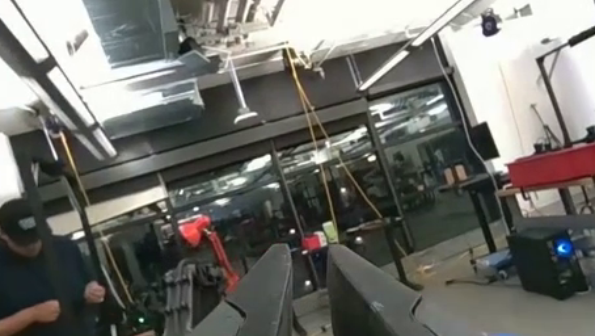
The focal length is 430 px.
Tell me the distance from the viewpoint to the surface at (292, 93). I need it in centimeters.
About 547.7 cm.
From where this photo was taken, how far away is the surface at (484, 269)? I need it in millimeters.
About 4094 mm.
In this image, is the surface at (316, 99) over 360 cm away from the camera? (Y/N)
Y.
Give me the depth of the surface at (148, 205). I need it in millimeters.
About 5000 mm.
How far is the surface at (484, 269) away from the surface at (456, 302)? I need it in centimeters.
About 50.4 cm.
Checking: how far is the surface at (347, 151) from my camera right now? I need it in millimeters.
About 5388 mm.
